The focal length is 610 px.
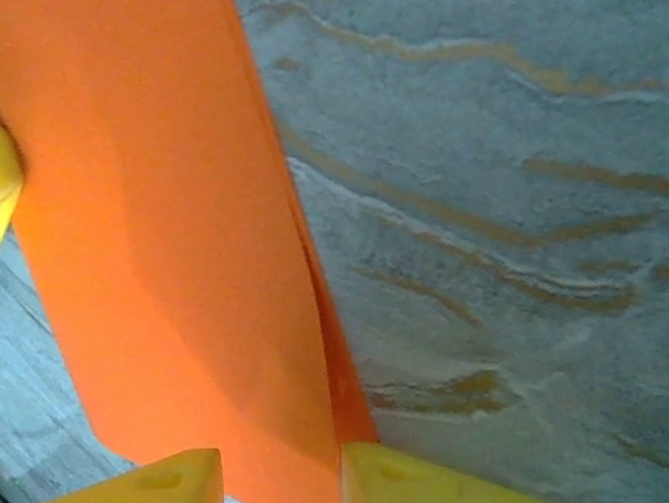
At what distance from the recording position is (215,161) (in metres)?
0.09

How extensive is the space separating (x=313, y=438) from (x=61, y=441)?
0.16m

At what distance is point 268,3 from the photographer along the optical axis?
6.9cm

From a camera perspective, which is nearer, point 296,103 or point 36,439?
point 296,103

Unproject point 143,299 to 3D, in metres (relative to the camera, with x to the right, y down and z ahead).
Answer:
(-0.039, 0.010, 0.120)

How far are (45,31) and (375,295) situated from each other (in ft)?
0.24

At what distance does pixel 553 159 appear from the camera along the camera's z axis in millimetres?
58

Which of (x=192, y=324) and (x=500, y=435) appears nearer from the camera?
(x=500, y=435)

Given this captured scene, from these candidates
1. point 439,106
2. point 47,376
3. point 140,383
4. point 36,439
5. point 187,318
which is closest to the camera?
point 439,106

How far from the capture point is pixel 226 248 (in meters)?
0.10

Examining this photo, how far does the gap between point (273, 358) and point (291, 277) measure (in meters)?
0.02

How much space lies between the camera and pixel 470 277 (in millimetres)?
69

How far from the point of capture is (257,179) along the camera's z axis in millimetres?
84

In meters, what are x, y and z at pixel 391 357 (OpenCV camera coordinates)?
(0.008, 0.014, 0.084)

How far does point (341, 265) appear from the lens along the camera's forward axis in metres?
0.08

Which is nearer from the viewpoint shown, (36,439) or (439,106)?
(439,106)

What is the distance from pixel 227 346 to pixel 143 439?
0.07 metres

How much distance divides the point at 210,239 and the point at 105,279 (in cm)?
4.3

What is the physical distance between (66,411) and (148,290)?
107mm

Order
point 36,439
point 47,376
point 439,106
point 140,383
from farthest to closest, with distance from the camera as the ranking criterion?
point 36,439 → point 47,376 → point 140,383 → point 439,106

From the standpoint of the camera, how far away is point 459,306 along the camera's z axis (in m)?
0.07

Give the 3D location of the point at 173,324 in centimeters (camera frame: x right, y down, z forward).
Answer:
(-3.2, 1.4, 11.7)

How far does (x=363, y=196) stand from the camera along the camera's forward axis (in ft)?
0.24
